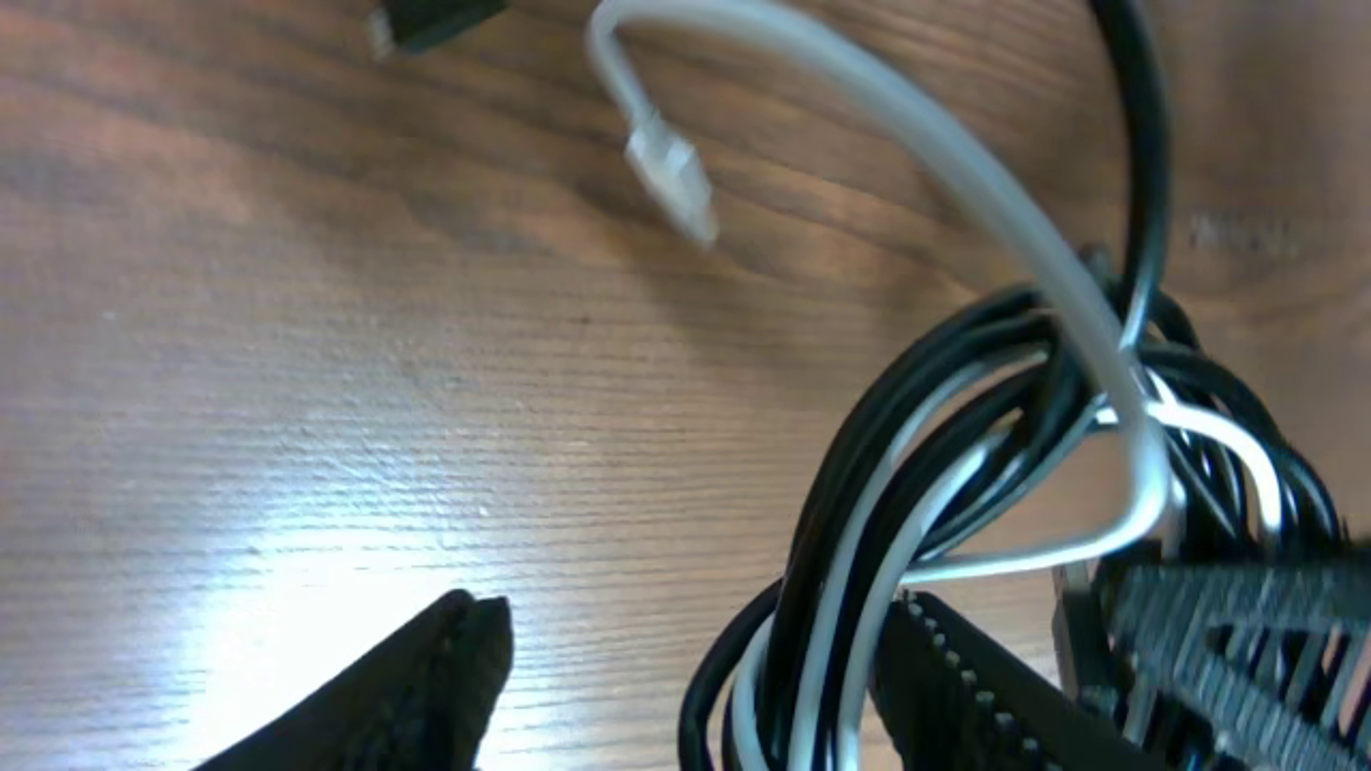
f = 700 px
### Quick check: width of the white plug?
1.7 cm

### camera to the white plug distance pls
20.1 cm

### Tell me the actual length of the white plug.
3.8 cm

